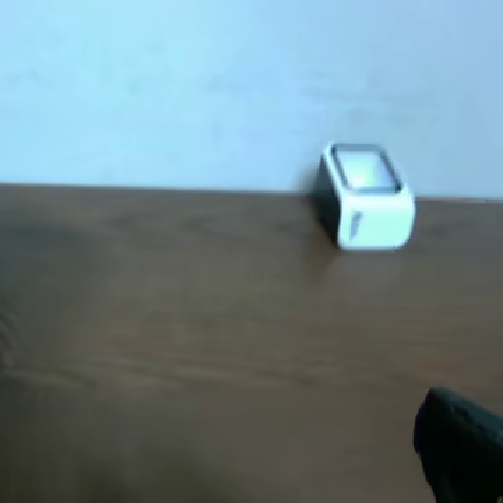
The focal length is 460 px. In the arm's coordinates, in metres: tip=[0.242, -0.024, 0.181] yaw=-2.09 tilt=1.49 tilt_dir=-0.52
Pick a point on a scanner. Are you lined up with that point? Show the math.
Scanner: at (366, 196)
Where the gripper would land if it went straight down: below the picture
Gap right in the picture ≈ 0.189 m
Gap up in the picture ≈ 0.385 m
Picture right, in the arm's axes = (cos(yaw), sin(yaw)) = (cos(-2.09), sin(-2.09)) = (-0.496, -0.868)
Picture up, in the arm's axes = (-sin(yaw), cos(yaw)) = (0.868, -0.496)
Move = gap right × picture right + gap up × picture up = 0.189 × (-0.496, -0.868) + 0.385 × (0.868, -0.496) = (0.240, -0.355) m
Target = tip + move = (0.242, -0.024) + (0.240, -0.355) = (0.482, -0.379) m
Length of the move = √(0.240² + (-0.355)²) = 0.429 m
Lined up (within 0.02 m)? 0.429 ≥ 0.02, so no
